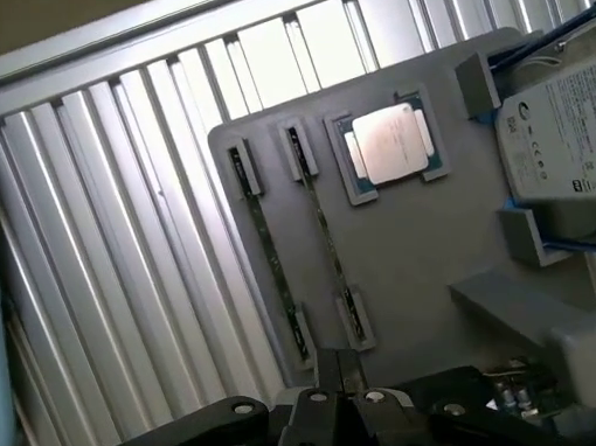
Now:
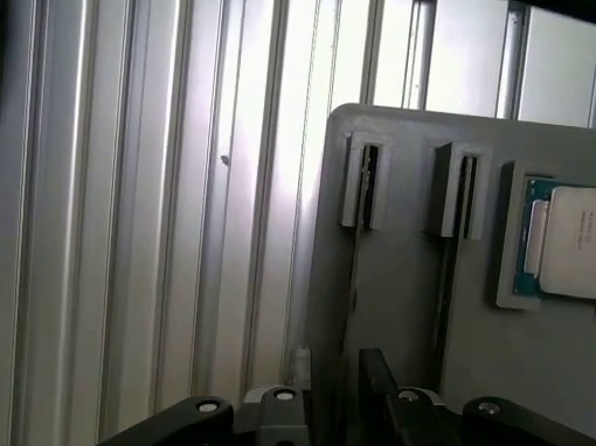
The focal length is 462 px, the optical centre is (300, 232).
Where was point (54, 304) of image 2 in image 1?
[100, 327]
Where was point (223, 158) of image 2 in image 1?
[159, 193]
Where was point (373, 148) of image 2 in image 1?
[233, 149]
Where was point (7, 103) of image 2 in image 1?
[15, 220]
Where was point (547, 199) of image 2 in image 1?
[351, 129]
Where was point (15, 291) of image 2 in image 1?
[73, 330]
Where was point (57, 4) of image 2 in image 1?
[17, 147]
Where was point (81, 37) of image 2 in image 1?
[40, 161]
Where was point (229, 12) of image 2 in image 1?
[120, 102]
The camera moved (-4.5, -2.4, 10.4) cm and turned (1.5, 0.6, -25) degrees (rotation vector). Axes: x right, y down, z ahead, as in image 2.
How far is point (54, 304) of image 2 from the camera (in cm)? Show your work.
Same point in image 1: (100, 327)
Lens distortion: small
Corrected for the turn = (100, 327) rotated by (-1.5, -0.6, 25) degrees = (69, 244)
Disparity in y = 244 - 304 = -60 px
Pixels from centre = 244 - 232 = 12 px
Depth = (focal length * move down - pixels from centre * move ahead) / disparity = (462 * (-2.4) - 12 * 10.4) / (-60) = (-1108.8 - 124.8) / (-60) = -1233.6 / (-60) = 20.6 cm
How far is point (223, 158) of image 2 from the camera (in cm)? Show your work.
Same point in image 1: (159, 193)
Lens distortion: small
Corrected for the turn = (159, 193) rotated by (-1.5, -0.6, 25) degrees = (181, 148)
Disparity in x = 181 - 223 = -42 px
Pixels from centre = 181 - 300 = -119 px
Depth = (focal length * move right - pixels from centre * move ahead) / disparity = (462 * (-4.5) - (-119) * 10.4) / (-42) = (-2079 - (-1237.6)) / (-42) = -841.4 / (-42) = 20.0 cm
